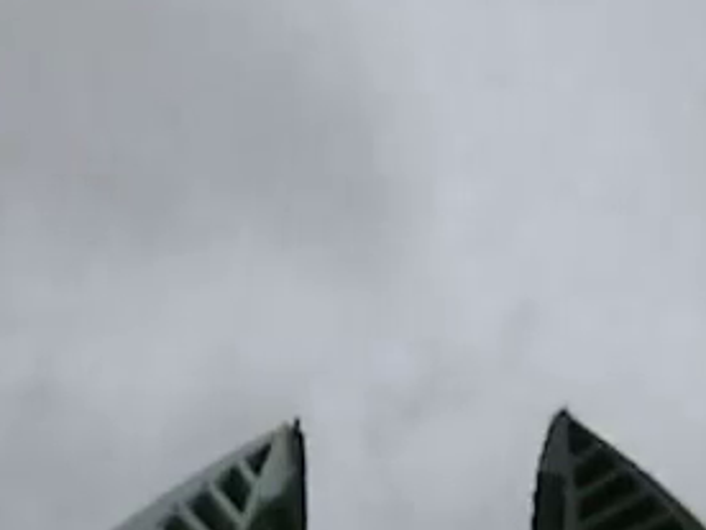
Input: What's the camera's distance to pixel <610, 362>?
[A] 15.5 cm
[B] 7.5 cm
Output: [A]
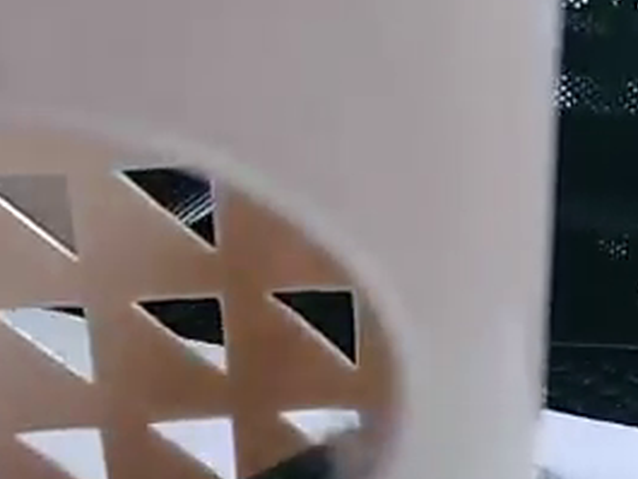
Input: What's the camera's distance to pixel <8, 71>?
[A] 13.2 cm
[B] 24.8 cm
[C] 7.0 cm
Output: [C]
